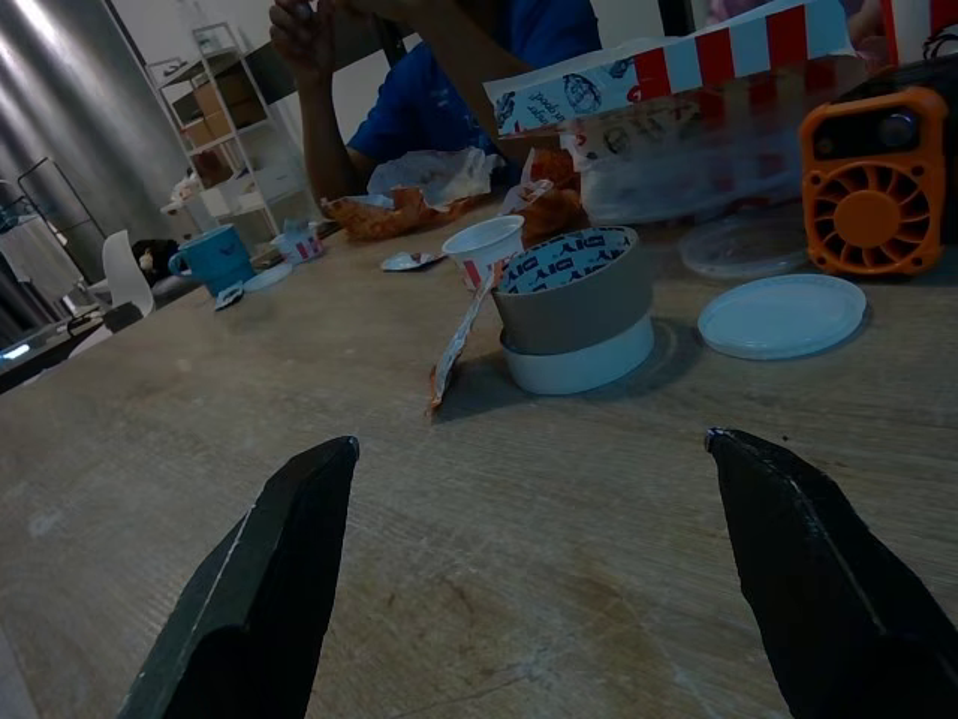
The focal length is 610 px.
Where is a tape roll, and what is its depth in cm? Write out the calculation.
Position in the image: (577, 291)
Edges: (502, 316), (650, 265)
Apparent size = √((650 − 502)² + (316 − 265)²) = 157 px
Physical size ≈ 7.6 cm
Depth = focal length × physical size ÷ apparent size = 610 × 7.6 ÷ 157 = 29.5 cm
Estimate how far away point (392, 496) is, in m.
0.274
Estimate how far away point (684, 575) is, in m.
0.182
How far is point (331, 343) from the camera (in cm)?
49.0
